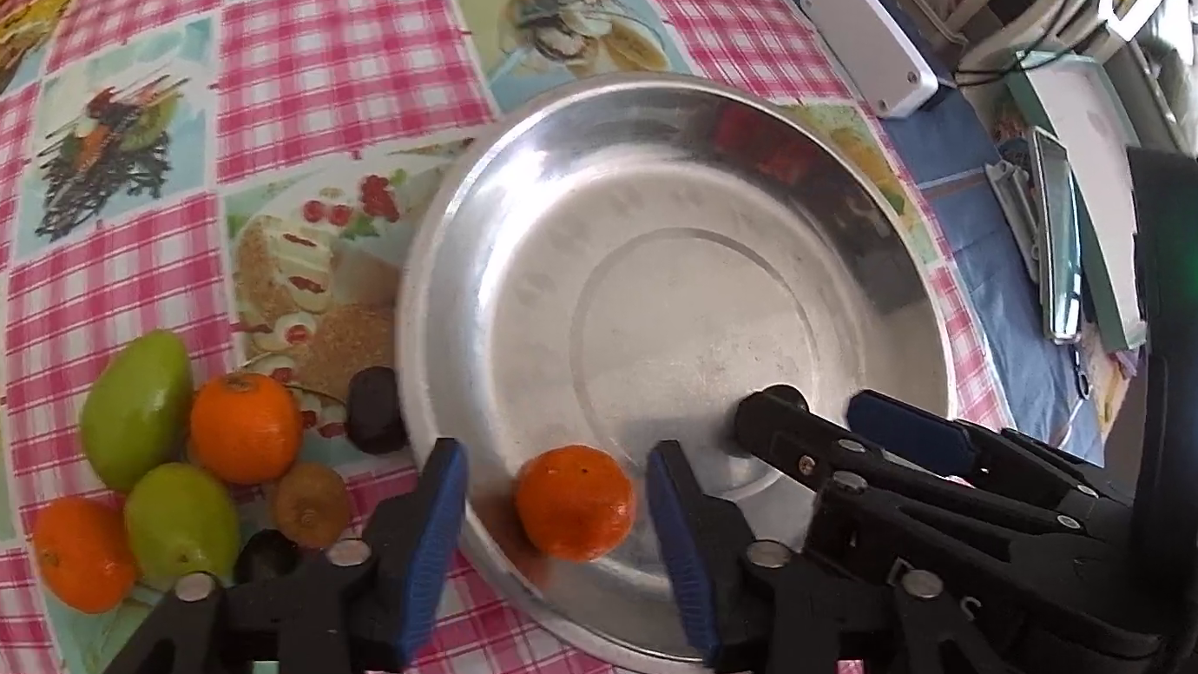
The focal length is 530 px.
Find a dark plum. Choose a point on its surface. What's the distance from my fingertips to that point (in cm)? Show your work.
Where the fingertips would meet: pixel (551, 452), depth ≈ 13.1 cm
Dark plum: pixel (375, 409), depth ≈ 15.8 cm
Ahead = object depth - fingertip depth = 15.8 - 13.1 = 2.7 cm
Right of the fingertips ≈ -5.5 cm
Down from the fingertips ≈ -0.5 cm
Distance = √(ahead² + right² + down²) = √(2.7² + (-5.5)² + (-0.5)²) = 6.1 cm
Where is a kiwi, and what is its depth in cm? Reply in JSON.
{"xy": [309, 503], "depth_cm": 14.0}
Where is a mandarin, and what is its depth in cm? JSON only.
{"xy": [573, 501], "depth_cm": 15.2}
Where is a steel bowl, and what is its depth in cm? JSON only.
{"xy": [716, 186], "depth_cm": 23.7}
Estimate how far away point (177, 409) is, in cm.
14.0
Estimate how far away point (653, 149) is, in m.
0.227
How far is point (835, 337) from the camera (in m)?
0.227
